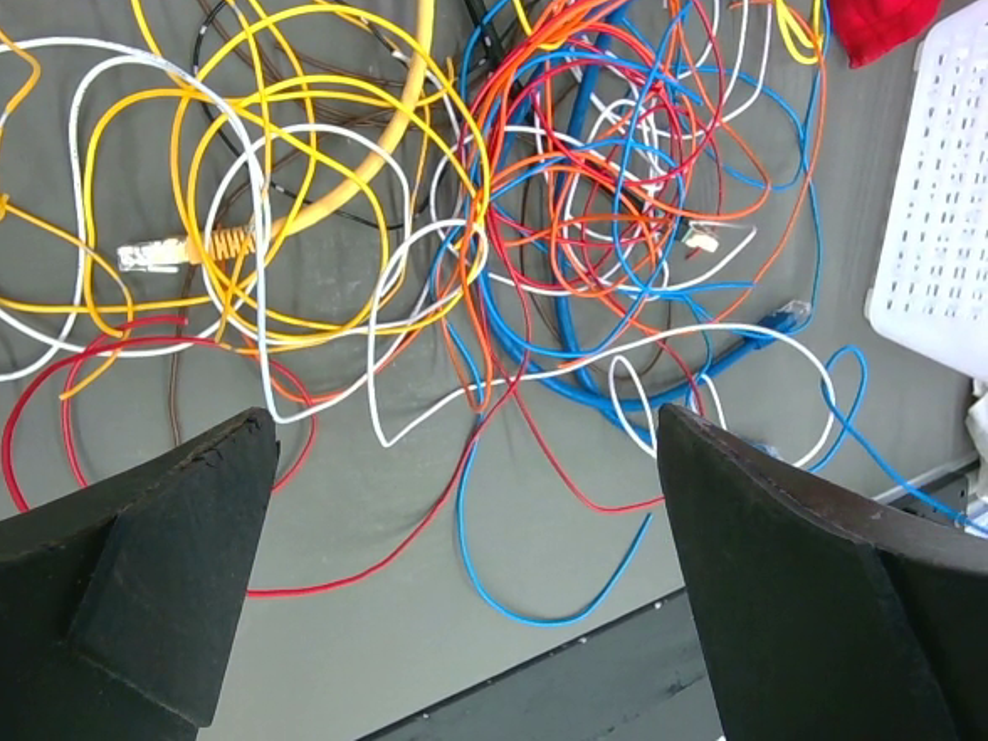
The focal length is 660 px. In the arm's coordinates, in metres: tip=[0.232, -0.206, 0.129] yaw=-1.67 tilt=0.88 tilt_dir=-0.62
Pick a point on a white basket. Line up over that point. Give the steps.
White basket: pixel (930, 291)
Going straight down, the gripper lands at: (310, 353)
Offset right in the image ≈ 0.349 m
Offset up in the image ≈ 0.013 m
Image right, in the arm's axes = (cos(yaw), sin(yaw)) = (cos(-1.67), sin(-1.67)) = (-0.099, -0.995)
Image up, in the arm's axes = (-sin(yaw), cos(yaw)) = (0.995, -0.099)
Move = offset right * image right + offset up * image up = 0.349 * (-0.099, -0.995) + 0.013 * (0.995, -0.099) = (-0.022, -0.349) m
Goal = tip + move = (0.232, -0.206) + (-0.022, -0.349) = (0.210, -0.555) m
Distance to move = sqrt((-0.022)^2 + (-0.349)^2) = 0.350 m
Lined up already (within 0.02 m)? 0.350 >= 0.02, so no
